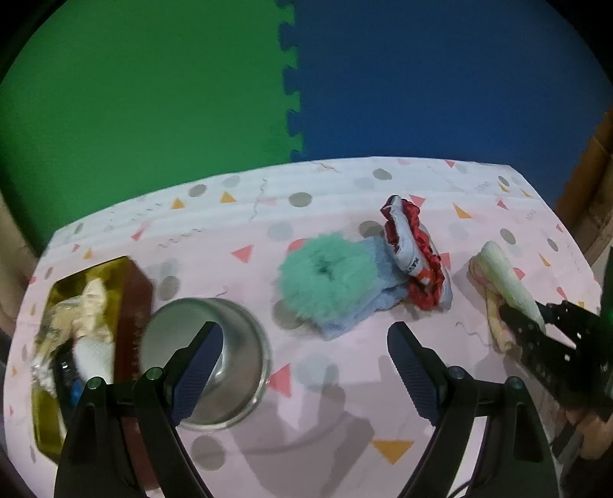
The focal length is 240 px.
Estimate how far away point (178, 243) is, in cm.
27.5
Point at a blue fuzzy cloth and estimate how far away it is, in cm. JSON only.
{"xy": [388, 293], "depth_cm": 20.3}
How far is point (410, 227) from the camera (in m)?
0.21
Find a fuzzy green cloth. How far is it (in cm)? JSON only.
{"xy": [324, 279], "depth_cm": 16.6}
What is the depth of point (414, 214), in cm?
22.2
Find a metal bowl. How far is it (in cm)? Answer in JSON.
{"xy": [235, 388], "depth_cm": 15.1}
